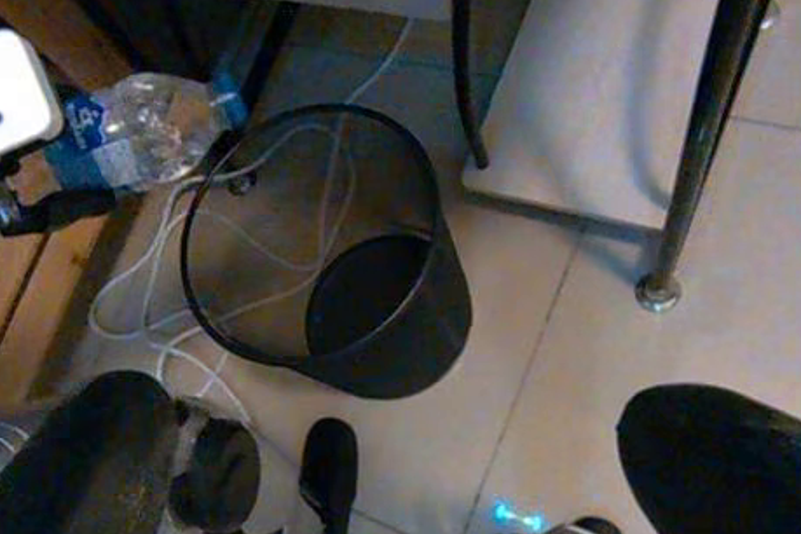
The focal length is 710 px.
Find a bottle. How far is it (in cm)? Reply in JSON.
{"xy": [136, 135], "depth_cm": 36.2}
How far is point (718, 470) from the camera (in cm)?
7.9
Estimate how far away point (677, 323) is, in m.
0.696
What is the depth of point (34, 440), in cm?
8.1
